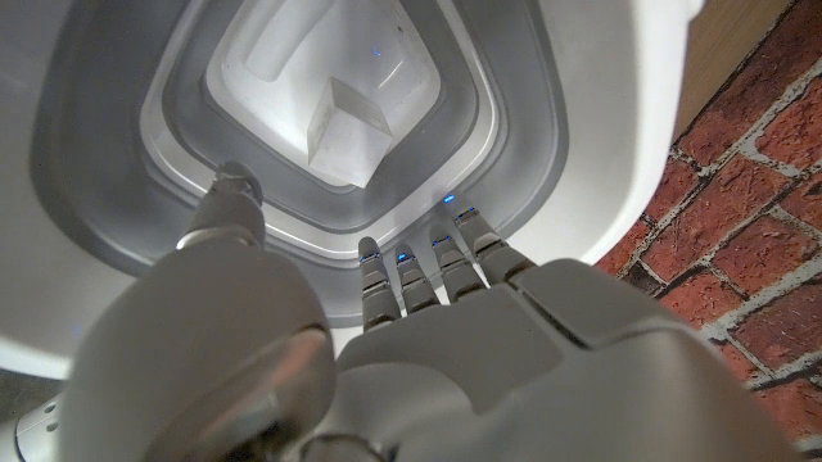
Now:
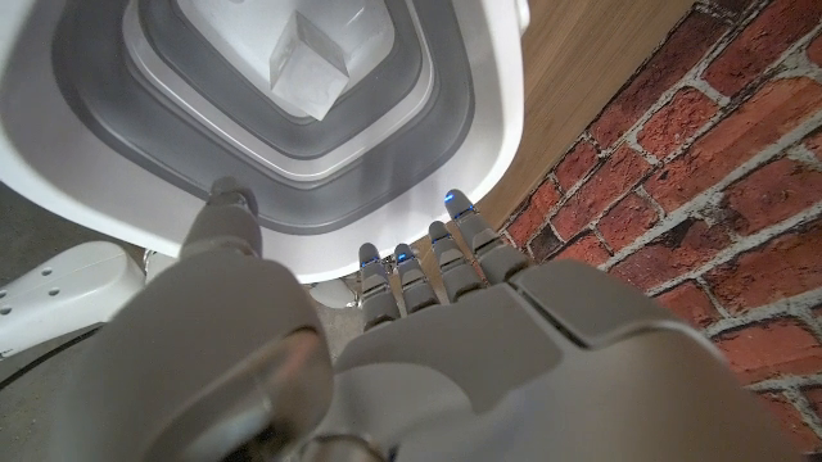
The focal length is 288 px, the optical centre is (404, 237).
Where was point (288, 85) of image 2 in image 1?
[327, 155]
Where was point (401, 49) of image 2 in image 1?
[449, 95]
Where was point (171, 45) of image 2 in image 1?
[201, 136]
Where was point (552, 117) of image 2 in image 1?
hidden
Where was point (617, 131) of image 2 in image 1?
[721, 142]
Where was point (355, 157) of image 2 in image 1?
[406, 224]
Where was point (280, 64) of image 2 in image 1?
[318, 135]
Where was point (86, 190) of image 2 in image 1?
[77, 337]
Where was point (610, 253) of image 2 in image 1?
[743, 296]
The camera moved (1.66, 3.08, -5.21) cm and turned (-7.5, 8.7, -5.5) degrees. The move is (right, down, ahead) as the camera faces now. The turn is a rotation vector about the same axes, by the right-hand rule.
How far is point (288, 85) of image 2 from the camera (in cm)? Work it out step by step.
Match in image 1: (327, 155)
Lens distortion: small, but non-square pixels can throw off triangulation
Depth by eye ~ 25.7 cm
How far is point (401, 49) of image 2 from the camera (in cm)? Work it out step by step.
Match in image 1: (449, 95)
Lens distortion: small, but non-square pixels can throw off triangulation
Depth by eye ~ 26.6 cm
